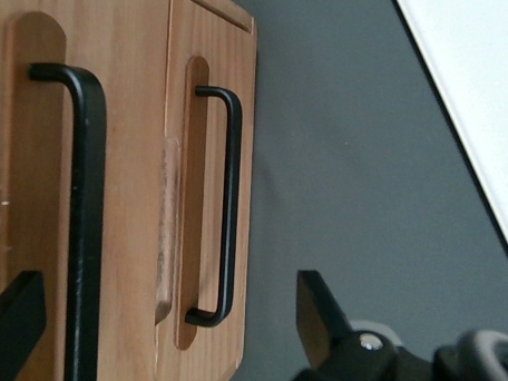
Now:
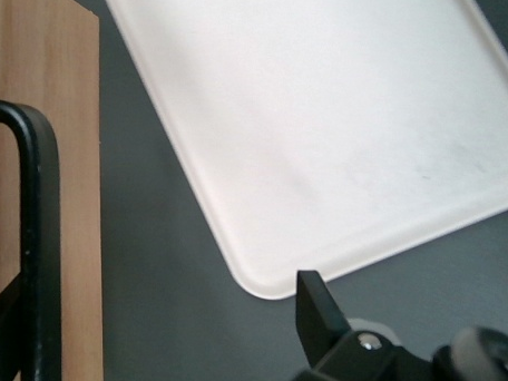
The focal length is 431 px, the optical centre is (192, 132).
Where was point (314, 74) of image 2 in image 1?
out of view
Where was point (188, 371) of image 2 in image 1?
hidden
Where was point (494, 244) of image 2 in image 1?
out of view
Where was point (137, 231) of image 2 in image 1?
[389, 207]
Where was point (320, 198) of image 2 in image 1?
out of view
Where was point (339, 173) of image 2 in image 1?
out of view
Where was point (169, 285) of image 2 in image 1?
[426, 271]
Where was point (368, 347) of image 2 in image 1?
on the gripper
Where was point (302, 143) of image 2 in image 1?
out of view
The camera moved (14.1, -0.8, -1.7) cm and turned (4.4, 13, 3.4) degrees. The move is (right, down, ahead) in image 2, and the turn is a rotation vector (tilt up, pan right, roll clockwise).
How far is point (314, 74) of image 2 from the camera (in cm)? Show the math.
In image 1: out of view, so can't triangulate
Depth ≈ 37.4 cm
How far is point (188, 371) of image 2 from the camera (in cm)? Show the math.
In image 1: hidden, so can't triangulate
Depth ≈ 39.4 cm
